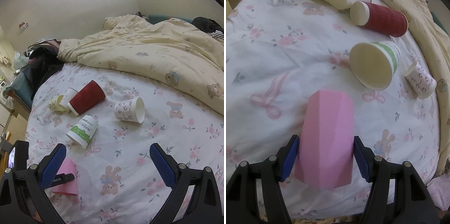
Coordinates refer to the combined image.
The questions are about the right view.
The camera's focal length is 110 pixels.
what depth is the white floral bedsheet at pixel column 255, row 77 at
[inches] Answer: 4.7
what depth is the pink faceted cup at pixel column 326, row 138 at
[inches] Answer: 3.7
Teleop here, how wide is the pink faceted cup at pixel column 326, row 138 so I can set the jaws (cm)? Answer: 5.5
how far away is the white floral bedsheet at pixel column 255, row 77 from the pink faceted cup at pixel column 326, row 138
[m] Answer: 0.122
